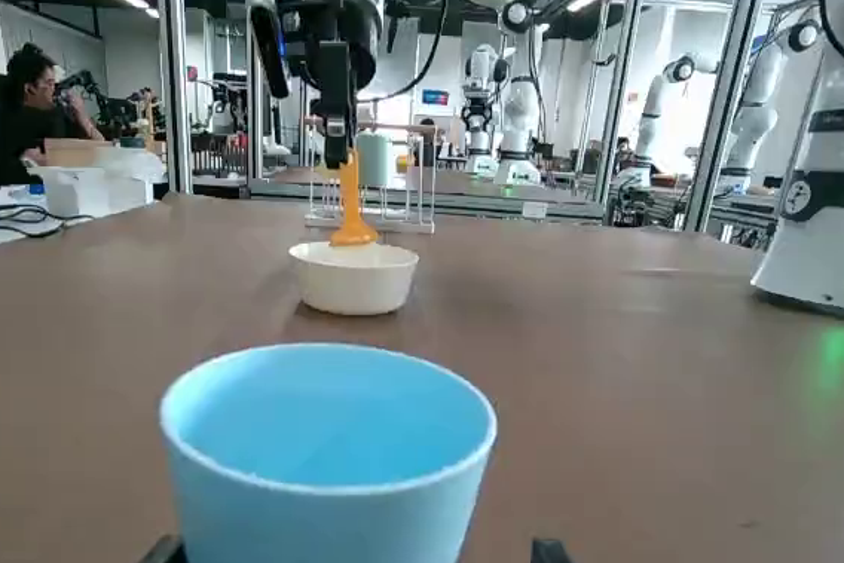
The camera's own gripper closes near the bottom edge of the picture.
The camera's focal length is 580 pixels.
Gripper needs to face the cup @ 326,513. What's the shift across and up/down? Adjust 0.4 centimeters left and 2.9 centimeters up.
How far is the cup @ 326,513 from where the picture was taken? Looks like 10.4 centimeters.
